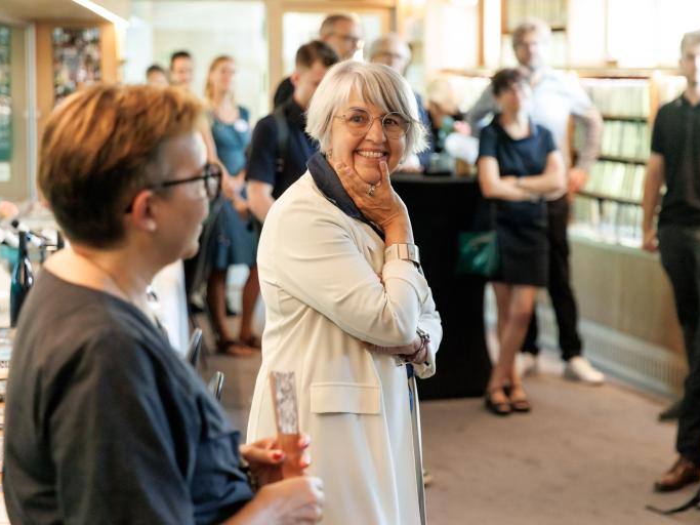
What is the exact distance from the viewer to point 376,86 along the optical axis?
2.72 m

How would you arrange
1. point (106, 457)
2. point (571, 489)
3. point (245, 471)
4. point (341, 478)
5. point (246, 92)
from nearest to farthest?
point (106, 457) < point (245, 471) < point (341, 478) < point (571, 489) < point (246, 92)

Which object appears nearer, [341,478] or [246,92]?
[341,478]

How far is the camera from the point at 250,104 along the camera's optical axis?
12742mm

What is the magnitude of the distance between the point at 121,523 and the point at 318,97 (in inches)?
61.8

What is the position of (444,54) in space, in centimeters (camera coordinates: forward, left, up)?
(1038, -77, 170)

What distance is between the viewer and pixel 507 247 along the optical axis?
6.24 metres

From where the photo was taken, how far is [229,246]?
25.7 feet

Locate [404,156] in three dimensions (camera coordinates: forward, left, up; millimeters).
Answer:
(2834, -122, 238)

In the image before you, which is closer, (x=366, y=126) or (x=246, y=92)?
(x=366, y=126)

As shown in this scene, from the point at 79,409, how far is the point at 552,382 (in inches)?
231

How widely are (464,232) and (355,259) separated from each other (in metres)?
3.85

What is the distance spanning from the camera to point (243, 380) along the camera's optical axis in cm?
698

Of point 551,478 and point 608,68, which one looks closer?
point 551,478

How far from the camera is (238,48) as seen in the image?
43.4 feet

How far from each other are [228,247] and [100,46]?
143cm

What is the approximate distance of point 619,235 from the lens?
24.5 ft

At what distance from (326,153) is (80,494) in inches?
58.9

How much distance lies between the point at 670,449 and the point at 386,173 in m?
3.49

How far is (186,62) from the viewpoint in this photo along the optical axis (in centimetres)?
923

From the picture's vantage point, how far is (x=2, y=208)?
16.1ft

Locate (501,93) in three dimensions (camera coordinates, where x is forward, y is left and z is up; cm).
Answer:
(616, -74, 82)

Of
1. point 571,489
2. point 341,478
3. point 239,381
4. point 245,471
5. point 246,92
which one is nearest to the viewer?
point 245,471
